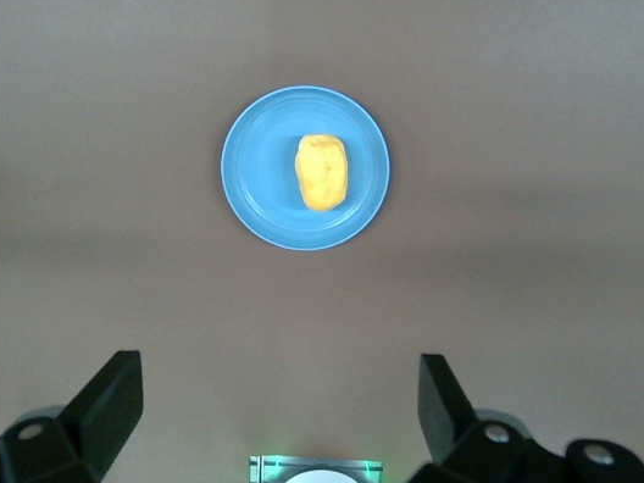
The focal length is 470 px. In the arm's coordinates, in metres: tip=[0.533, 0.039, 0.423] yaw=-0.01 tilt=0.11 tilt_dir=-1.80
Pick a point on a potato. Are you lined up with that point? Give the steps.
Potato: at (320, 160)
Going straight down, the gripper lands at: (311, 170)
Error right in the image ≈ 0.009 m
Error up in the image ≈ 0.011 m
Image right, in the arm's axes = (cos(yaw), sin(yaw)) = (cos(-0.01), sin(-0.01)) = (1.000, -0.010)
Image up, in the arm's axes = (-sin(yaw), cos(yaw)) = (0.010, 1.000)
Move = error right · image right + error up · image up = 0.009 · (1.000, -0.010) + 0.011 · (0.010, 1.000) = (0.009, 0.011) m
New position = tip + move = (0.533, 0.039) + (0.009, 0.011) = (0.542, 0.050) m
Distance to move = √(0.009² + 0.011²) = 0.014 m
Lined up (within 0.02 m)? 0.014 < 0.02, so yes
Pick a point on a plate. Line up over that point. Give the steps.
Plate: at (260, 183)
Going straight down, the gripper lands at: (311, 170)
Error right in the image ≈ -0.065 m
Error up in the image ≈ -0.024 m
Image right, in the arm's axes = (cos(yaw), sin(yaw)) = (cos(-0.01), sin(-0.01)) = (1.000, -0.010)
Image up, in the arm's axes = (-sin(yaw), cos(yaw)) = (0.010, 1.000)
Move = error right · image right + error up · image up = -0.065 · (1.000, -0.010) + (-0.024) · (0.010, 1.000) = (-0.065, -0.023) m
New position = tip + move = (0.533, 0.039) + (-0.065, -0.023) = (0.468, 0.016) m
Distance to move = √((-0.065)² + (-0.023)²) = 0.069 m
Lined up before moving (within 0.02 m)? 0.069 ≥ 0.02, so no
